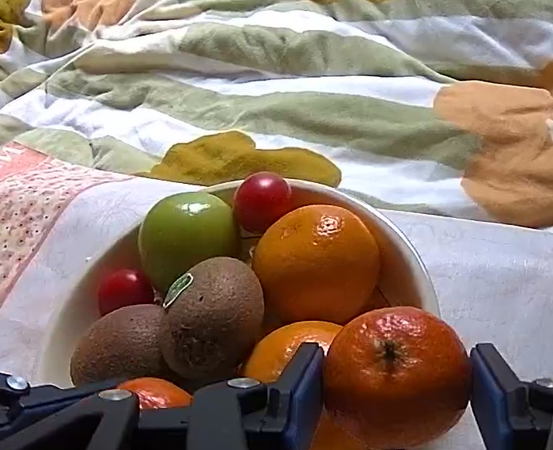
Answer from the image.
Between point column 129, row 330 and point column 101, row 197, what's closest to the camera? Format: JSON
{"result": "point column 129, row 330"}
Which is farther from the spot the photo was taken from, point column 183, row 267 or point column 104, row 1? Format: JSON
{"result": "point column 104, row 1"}
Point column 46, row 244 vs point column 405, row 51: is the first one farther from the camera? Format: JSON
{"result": false}
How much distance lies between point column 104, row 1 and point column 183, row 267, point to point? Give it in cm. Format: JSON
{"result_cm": 93.9}
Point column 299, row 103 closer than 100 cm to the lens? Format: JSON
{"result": true}
